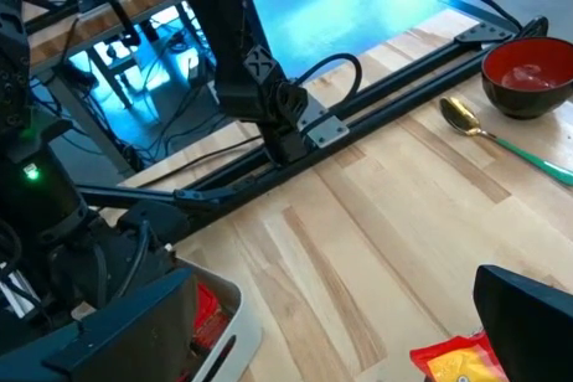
distance from fingertips to the green handle:
17.6 in
